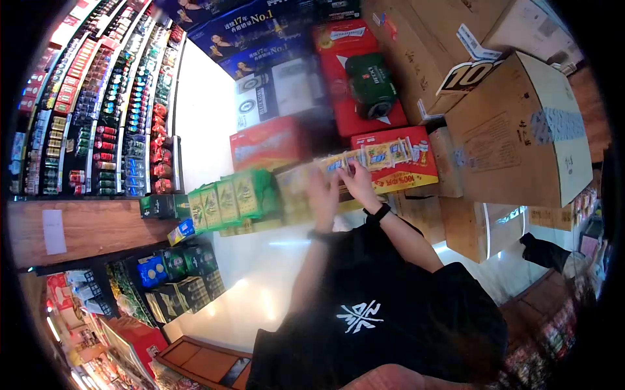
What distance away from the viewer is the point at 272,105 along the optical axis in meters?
0.742

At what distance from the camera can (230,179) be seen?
541 millimetres

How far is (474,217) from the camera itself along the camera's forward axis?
0.548 m

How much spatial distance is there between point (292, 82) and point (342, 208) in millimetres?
883

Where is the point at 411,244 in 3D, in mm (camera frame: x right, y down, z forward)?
(224, 112, 403)

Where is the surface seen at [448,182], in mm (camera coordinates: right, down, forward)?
(453, -44, 553)

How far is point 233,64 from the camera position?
672 mm

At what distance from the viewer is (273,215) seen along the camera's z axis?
0.697 m

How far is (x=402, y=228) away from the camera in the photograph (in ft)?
1.426

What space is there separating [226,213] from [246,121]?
428mm

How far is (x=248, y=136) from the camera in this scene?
0.741m

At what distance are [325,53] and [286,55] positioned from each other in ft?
0.707

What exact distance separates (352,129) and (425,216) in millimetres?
564

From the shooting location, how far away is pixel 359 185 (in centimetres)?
51.9

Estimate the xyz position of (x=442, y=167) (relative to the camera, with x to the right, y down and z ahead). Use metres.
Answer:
(0.433, -0.092, 0.561)

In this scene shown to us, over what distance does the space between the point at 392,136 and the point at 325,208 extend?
1.162ft

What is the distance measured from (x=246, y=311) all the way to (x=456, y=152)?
7.854ft

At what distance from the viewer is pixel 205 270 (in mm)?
1450
